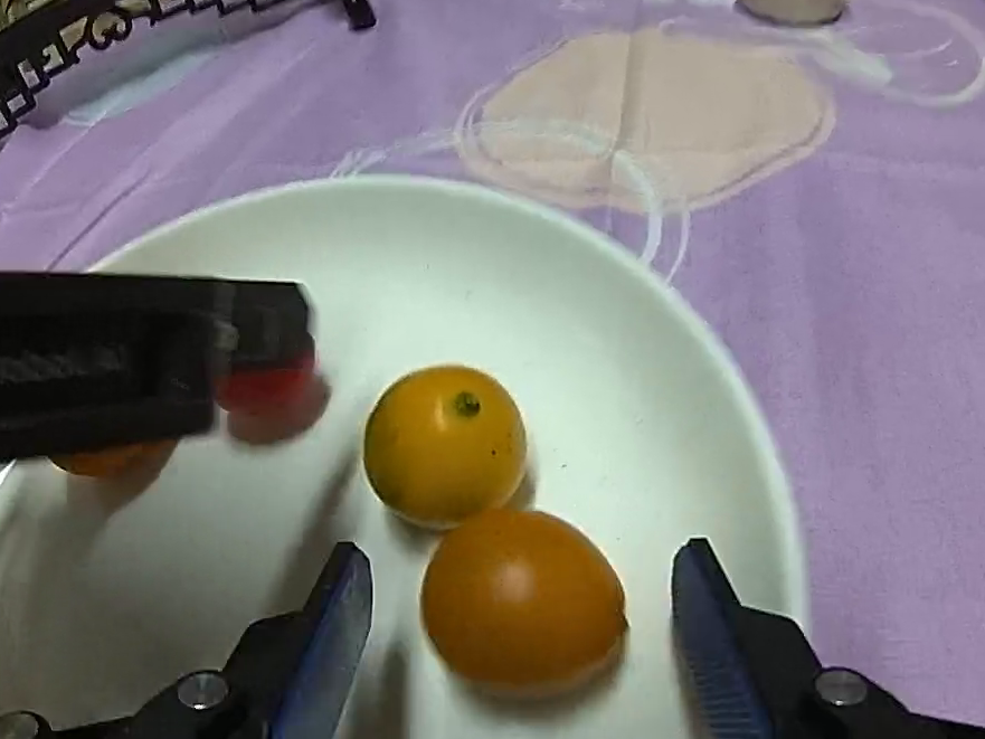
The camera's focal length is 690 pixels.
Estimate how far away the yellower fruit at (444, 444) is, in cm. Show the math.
Real size ≈ 3.5 cm
Edges: (367, 475), (520, 414)
Size in pixels = sqrt((520 - 367)^2 + (475 - 414)^2) = 165 px
Distance = focal length * real size / size in pixels = 690 * 3.5 / 165 = 14.6 cm
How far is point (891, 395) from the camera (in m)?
0.166
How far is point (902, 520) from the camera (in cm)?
14.4
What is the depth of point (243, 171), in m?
0.297
